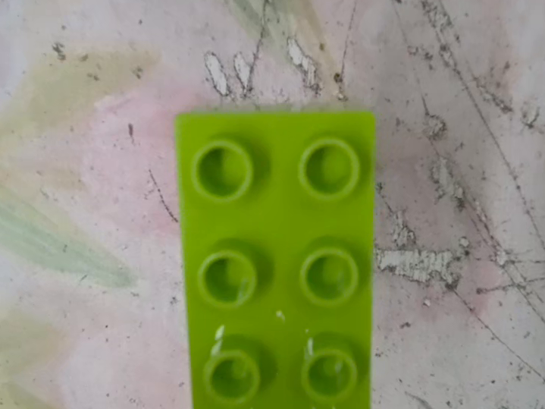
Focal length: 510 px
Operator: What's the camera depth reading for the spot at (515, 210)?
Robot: By my estimate, the spot at (515, 210) is 0.199 m from the camera.
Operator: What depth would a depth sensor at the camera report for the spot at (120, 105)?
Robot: Seen from the camera, the spot at (120, 105) lies at a depth of 0.195 m.
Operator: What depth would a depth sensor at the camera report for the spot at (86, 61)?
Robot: Relative to the camera, the spot at (86, 61) sits at a depth of 0.192 m.
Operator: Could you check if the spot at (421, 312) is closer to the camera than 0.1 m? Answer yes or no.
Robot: No
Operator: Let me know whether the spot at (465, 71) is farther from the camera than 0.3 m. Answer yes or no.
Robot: No
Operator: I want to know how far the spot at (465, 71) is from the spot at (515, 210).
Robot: A straight line from the spot at (465, 71) to the spot at (515, 210) would be 0.056 m long.
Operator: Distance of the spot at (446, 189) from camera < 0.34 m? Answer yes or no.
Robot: Yes
